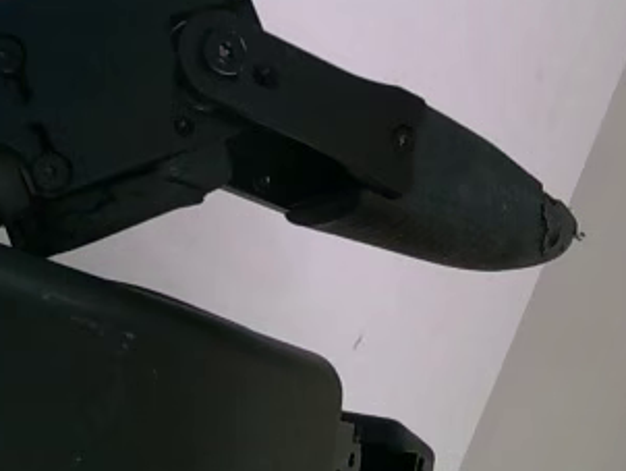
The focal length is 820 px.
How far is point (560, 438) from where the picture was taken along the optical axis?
595mm

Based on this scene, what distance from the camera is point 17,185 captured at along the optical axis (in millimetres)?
78

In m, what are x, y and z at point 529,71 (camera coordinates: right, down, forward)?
(0.135, -0.102, 0.505)

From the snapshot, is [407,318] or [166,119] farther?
[407,318]

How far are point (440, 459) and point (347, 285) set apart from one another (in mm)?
181

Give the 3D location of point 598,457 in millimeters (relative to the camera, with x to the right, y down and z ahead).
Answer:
(198, 153, 591)

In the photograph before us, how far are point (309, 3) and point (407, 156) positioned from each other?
239mm

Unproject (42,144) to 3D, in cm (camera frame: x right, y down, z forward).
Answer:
(-2.6, -0.9, 7.6)

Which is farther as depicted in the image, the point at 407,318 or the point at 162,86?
the point at 407,318

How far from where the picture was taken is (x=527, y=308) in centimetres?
61.3

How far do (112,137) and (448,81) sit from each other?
366 mm

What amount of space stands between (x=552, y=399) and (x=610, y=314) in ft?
0.249

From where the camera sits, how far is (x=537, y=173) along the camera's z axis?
1.802 ft

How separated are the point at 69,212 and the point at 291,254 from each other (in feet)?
0.905

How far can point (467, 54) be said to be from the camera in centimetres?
43.7

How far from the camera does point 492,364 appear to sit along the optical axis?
557 mm

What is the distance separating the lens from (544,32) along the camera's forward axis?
1.671 feet

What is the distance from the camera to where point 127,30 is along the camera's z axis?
0.267 feet

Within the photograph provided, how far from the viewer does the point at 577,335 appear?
60.8cm

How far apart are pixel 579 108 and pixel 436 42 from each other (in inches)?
8.51
